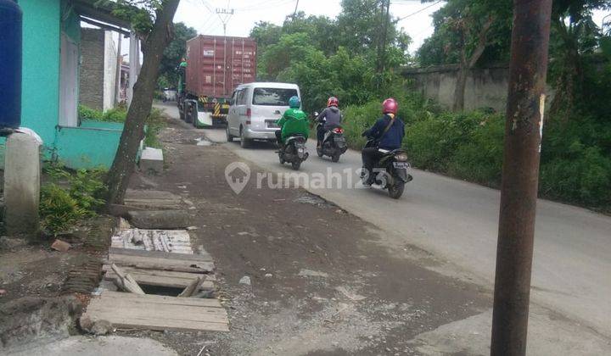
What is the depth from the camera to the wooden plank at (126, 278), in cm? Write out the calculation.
Edge pixels: (110, 264), (145, 294)
True size across the line of sight ≈ 36.6 cm
Size in the image = sqrt((145 - 110)^2 + (294 - 264)^2) = 46 px
Focal length ≈ 610 px
Distance = focal length * true size / size in the image = 610 * 36.6 / 46 = 485.3 cm
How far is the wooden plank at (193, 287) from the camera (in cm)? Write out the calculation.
Edge pixels: (181, 297), (204, 275)
True size across the line of sight ≈ 25.1 cm
Size in the image = sqrt((204 - 181)^2 + (297 - 275)^2) = 32 px
Distance = focal length * true size / size in the image = 610 * 25.1 / 32 = 478.5 cm
